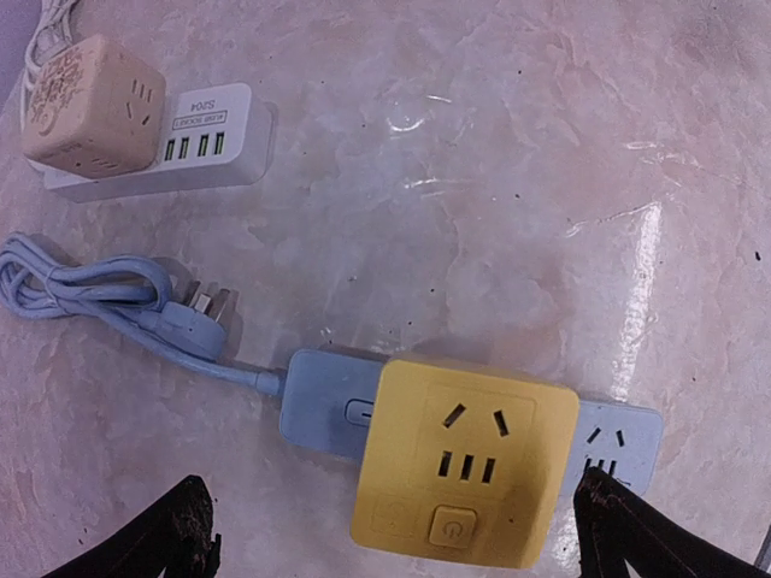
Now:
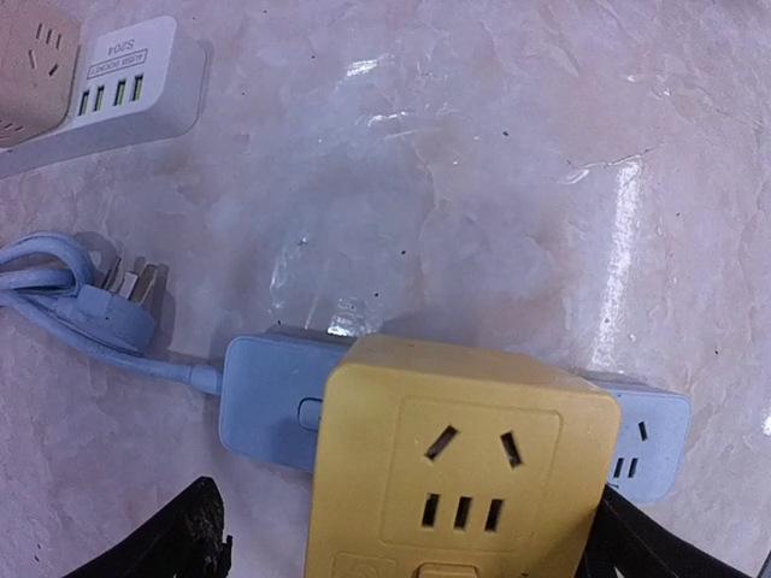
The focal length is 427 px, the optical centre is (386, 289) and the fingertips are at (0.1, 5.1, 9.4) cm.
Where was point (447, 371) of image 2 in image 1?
[460, 370]
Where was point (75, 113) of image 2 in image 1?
[161, 158]
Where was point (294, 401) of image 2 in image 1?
[343, 401]
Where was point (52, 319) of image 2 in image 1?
[135, 328]
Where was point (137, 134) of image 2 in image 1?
[215, 180]
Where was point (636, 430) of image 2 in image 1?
[614, 437]
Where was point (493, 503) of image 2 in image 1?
[488, 461]
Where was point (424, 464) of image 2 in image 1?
[441, 430]
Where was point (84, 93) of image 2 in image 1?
[170, 141]
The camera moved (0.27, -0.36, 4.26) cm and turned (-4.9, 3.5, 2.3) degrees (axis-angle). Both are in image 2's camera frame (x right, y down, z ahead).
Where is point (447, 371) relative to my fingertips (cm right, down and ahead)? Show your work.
Match in image 1: (460, 370)
Lens distortion: small
With the camera's turn undone = (460, 370) rotated by (4.9, -3.5, -2.3) degrees = (435, 330)
Shift in y = 330 - 371 = -41 px
Pixels from centre = 330 - 289 = 41 px
Depth = (focal length · move down - pixels from centre · move ahead) / shift = (427 · (-0.36) - 41 · 4.26) / (-41) = (-153.72 - 174.66) / (-41) = -328.38 / (-41) = 8.0 cm
Right of the camera = (x - centre x) · depth / focal length = (447 - 386) · 8.0 / 427 = 1.1 cm
Down from the camera = (y - centre y) · depth / focal length = (371 - 289) · 8.0 / 427 = 1.5 cm
Offset = (right, down, depth) - fingertips = (1.1, 1.5, 8.0) - (0.1, 5.1, 9.4) = (1.0, -3.6, -1.4) cm
Would closing now pinch that exact spot? no
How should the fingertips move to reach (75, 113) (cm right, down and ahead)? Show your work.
Match in image 1: (161, 158)
Lens distortion: too large to triangulate
Estimated depth ≈ 14.2 cm
Right of the camera ≈ -13.8 cm
Down from the camera ≈ -7.8 cm
Offset = (right, down, depth) - fingertips = (-13.8, -7.8, 14.2) - (0.1, 5.1, 9.4) = (-13.9, -12.9, 4.8) cm
Would closing now pinch that exact spot? no
